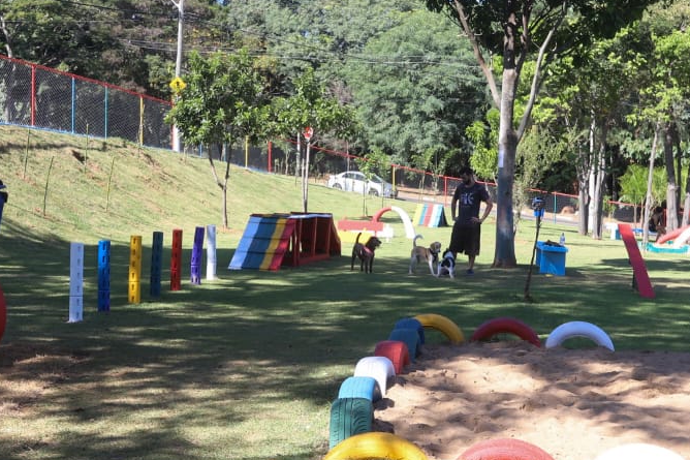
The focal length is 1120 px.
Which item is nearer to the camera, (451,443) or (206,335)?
(451,443)

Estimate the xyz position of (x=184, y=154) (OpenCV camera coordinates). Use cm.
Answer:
(-571, -269, 3954)

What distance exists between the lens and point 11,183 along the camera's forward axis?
86.5ft

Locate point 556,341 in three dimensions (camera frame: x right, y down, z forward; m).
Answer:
(1.98, 1.04, 10.56)

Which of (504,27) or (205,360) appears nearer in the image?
(205,360)

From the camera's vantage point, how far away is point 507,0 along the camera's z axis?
2124 centimetres

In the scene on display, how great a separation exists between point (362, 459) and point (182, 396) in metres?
2.53

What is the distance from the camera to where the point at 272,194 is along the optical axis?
141 feet

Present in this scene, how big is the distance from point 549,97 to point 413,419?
33103 millimetres

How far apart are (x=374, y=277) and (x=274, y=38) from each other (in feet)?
159

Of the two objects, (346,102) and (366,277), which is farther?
(346,102)

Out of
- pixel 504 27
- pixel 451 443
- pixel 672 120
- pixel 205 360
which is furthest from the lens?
pixel 672 120

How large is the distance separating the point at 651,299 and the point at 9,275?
9.75 m

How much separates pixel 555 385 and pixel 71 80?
26.7 m

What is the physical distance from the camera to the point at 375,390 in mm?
7758

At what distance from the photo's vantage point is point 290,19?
2640 inches

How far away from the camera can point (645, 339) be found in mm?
12132

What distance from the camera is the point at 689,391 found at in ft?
27.2

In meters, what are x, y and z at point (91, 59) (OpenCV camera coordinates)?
(-12.41, -8.35, 54.12)

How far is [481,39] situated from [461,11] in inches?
34.7

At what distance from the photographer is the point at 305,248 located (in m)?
22.6

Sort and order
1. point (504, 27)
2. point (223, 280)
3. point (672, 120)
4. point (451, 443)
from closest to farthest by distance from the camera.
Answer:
1. point (451, 443)
2. point (223, 280)
3. point (504, 27)
4. point (672, 120)

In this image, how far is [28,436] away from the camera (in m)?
7.14
